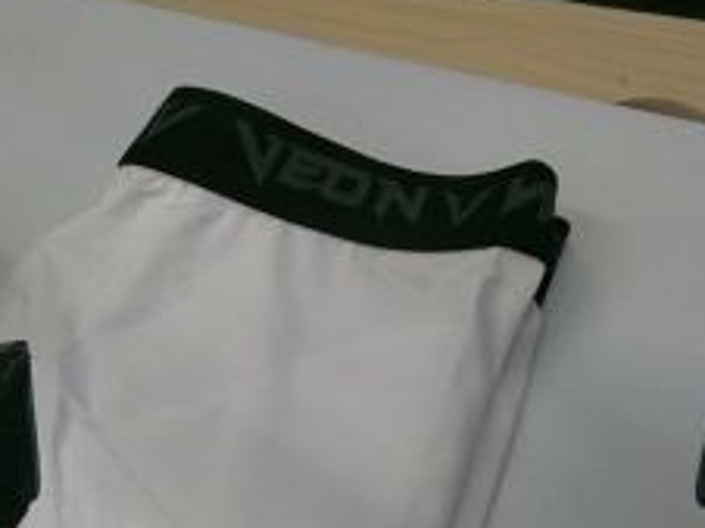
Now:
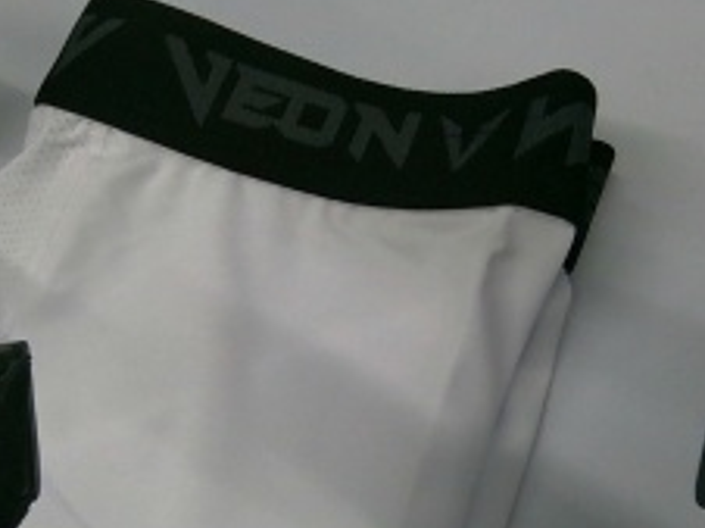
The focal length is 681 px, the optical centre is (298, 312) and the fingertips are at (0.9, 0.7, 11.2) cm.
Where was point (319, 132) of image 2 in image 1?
[351, 196]
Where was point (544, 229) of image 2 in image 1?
[523, 266]
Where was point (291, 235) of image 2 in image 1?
[328, 268]
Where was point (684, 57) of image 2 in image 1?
[619, 166]
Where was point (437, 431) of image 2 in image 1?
[441, 414]
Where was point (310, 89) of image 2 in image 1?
[345, 165]
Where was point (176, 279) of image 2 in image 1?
[231, 299]
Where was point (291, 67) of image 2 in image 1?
[330, 150]
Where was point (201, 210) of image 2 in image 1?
[256, 247]
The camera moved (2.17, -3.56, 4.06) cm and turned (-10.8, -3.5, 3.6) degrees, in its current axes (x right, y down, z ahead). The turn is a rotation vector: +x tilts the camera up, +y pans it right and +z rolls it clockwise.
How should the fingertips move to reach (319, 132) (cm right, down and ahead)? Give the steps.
Match in image 1: (351, 196)
Lens distortion: small
Corrected for the turn = (351, 196) rotated by (10.8, 3.5, -3.6) degrees = (385, 52)
Parallax in y = 52 - 132 = -80 px
Pixels from centre = 52 - 312 = -260 px
Depth = (focal length · move down - pixels from centre · move ahead) / parallax = (681 · (-3.56) - (-260) · 4.06) / (-80) = (-2424.36 - (-1055.6)) / (-80) = -1368.76 / (-80) = 17.1 cm
Right of the camera = (x - centre x) · depth / focal length = (319 - 298) · 17.1 / 681 = 0.5 cm
Down from the camera = (y - centre y) · depth / focal length = (132 - 312) · 17.1 / 681 = -4.5 cm
Offset = (right, down, depth) - fingertips = (0.5, -4.5, 17.1) - (0.9, 0.7, 11.2) = (-0.4, -5.2, 5.9) cm
Between the fingers? no
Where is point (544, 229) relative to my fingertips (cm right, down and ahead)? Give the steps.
Match in image 1: (523, 266)
Lens distortion: small
Corrected for the turn = (523, 266) rotated by (10.8, 3.5, -3.6) degrees = (571, 115)
Parallax in y = 115 - 229 = -114 px
Pixels from centre = 115 - 312 = -197 px
Depth = (focal length · move down - pixels from centre · move ahead) / parallax = (681 · (-3.56) - (-197) · 4.06) / (-114) = (-2424.36 - (-799.82)) / (-114) = -1624.54 / (-114) = 14.3 cm
Right of the camera = (x - centre x) · depth / focal length = (544 - 298) · 14.3 / 681 = 5.2 cm
Down from the camera = (y - centre y) · depth / focal length = (229 - 312) · 14.3 / 681 = -1.7 cm
Offset = (right, down, depth) - fingertips = (5.2, -1.7, 14.3) - (0.9, 0.7, 11.2) = (4.3, -2.4, 3.1) cm
Between the fingers? no
